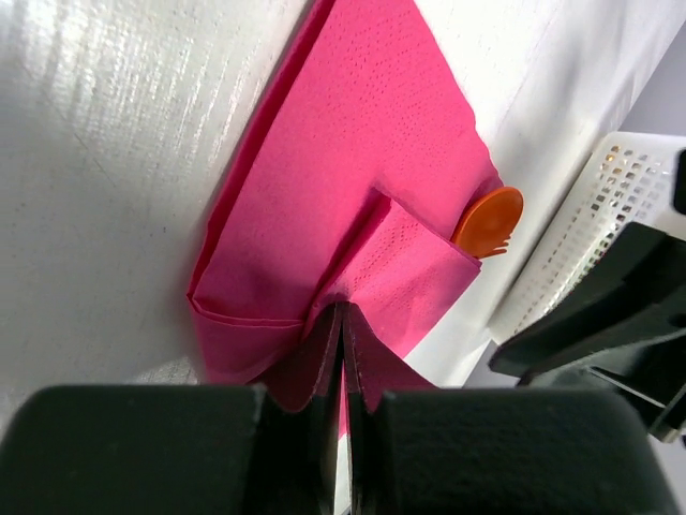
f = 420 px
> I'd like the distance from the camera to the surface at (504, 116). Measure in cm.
19.6 cm
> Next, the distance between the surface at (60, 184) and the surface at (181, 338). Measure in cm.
4.6 cm
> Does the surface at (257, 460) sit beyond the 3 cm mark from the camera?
yes
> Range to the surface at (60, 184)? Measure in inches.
2.6 in
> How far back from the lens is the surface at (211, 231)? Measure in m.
0.088 m
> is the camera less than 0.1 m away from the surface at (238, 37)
yes
